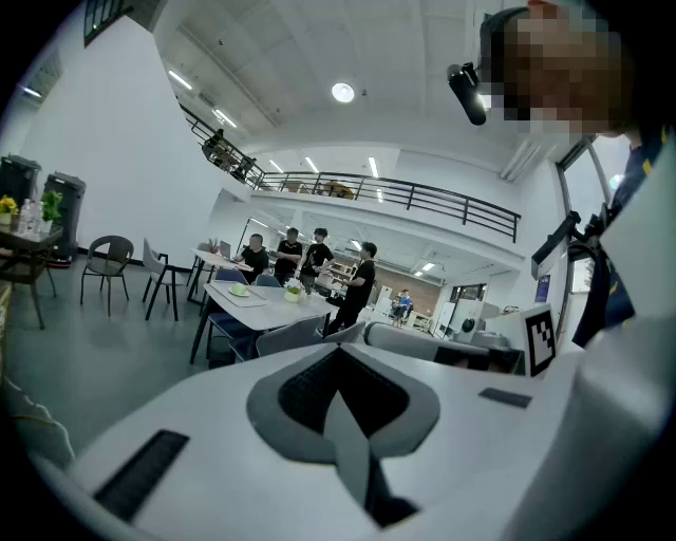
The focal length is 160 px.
**Question:** What distance separates the spot at 305,210 from the camera? Tell me briefly.
**Answer:** It's about 4.10 m away.

**Question:** Find the depth of the white table at 278,308. Tell me briefly.
**Answer:** I'd say 1.10 m.

**Question:** How far does the camera sit from the spot at 338,145? Tell me briefly.
**Answer:** 4.38 m or so.

**Question:** The spot at 228,336 and the spot at 397,318: which of them is farther from the lens? Tell me briefly.
**Answer:** That would be the spot at 397,318.

